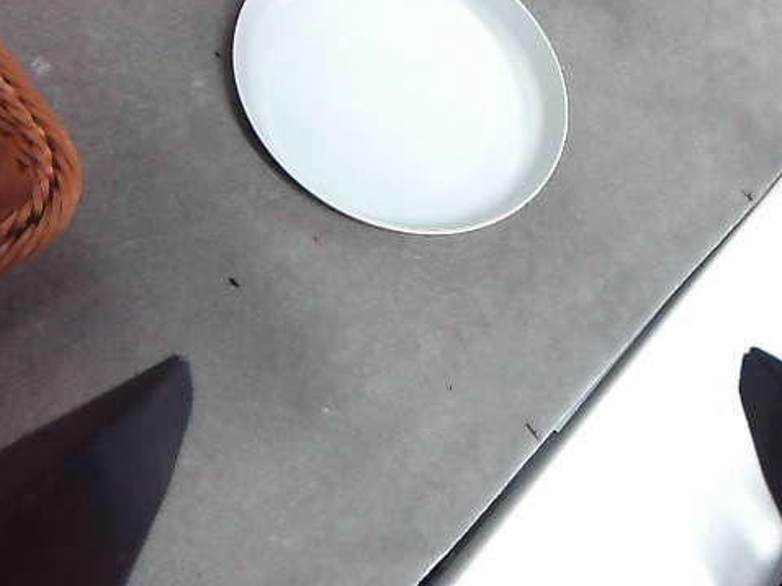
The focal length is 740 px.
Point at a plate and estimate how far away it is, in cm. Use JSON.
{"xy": [399, 79], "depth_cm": 41.7}
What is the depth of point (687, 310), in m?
0.431
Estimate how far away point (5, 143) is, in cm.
28.1
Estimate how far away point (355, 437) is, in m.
0.335
